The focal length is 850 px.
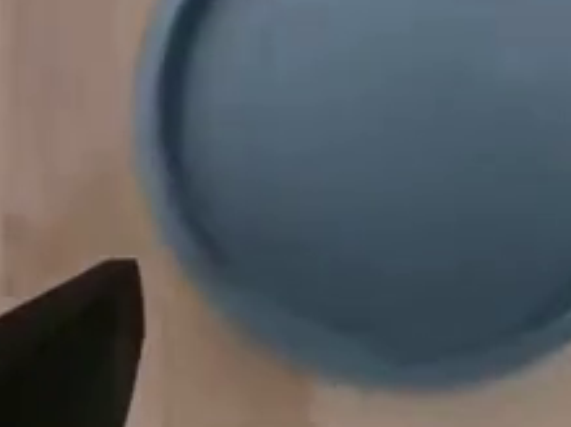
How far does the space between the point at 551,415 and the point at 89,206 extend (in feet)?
0.263

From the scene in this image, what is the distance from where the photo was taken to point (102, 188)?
0.137 meters

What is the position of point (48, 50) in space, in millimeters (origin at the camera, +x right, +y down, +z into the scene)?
(-37, -26, 136)

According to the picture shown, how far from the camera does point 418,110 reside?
0.101 metres

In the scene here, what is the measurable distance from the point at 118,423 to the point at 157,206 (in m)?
0.025

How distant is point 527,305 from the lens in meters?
0.103

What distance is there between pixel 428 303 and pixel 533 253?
0.014 meters

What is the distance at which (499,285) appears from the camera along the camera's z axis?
4.06 inches

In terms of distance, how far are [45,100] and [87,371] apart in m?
0.059

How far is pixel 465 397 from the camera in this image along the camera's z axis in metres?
0.134

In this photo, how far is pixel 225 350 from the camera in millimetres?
138

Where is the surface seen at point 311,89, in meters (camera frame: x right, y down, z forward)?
(0.003, -0.015, 0.103)

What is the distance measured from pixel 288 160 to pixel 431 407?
0.176 feet

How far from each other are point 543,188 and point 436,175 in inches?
0.52

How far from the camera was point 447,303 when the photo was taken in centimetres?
10.4

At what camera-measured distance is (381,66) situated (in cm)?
10.1

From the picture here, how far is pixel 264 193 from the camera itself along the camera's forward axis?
10.4 cm

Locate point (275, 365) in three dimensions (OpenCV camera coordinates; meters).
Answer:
(-0.001, 0.024, 0.137)
